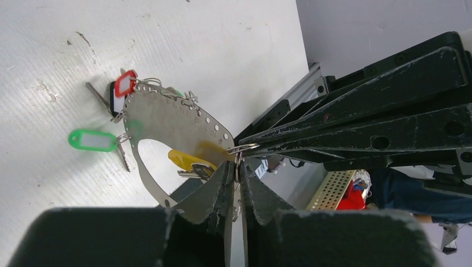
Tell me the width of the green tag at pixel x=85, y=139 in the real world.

Approximately 2.2 cm

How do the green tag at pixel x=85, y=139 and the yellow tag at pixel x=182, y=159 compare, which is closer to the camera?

The yellow tag

